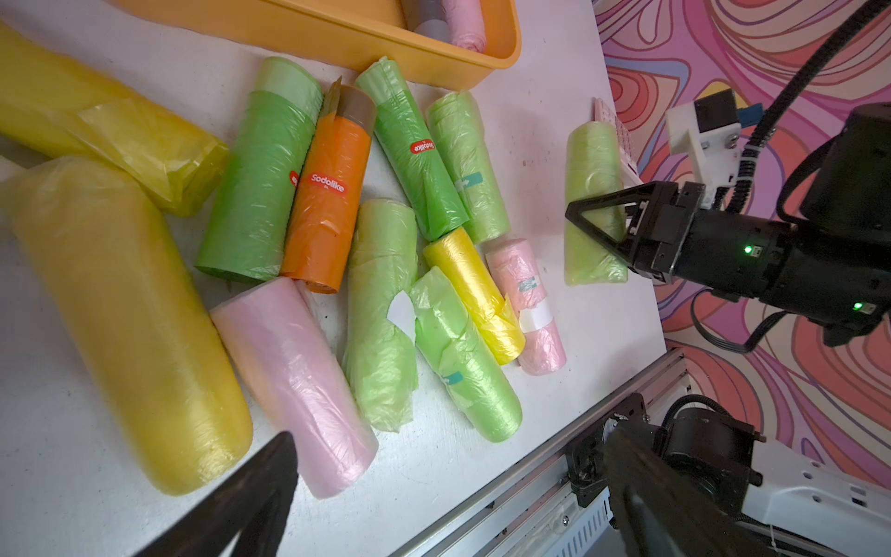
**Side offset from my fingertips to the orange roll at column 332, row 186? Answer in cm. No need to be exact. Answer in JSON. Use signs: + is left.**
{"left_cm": 8}

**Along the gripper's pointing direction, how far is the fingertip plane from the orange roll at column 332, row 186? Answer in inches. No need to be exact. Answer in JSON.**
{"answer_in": 6}

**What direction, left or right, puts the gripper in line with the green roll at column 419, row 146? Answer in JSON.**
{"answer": "left"}

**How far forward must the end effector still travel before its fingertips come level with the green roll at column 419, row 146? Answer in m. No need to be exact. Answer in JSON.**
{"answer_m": 0.23}

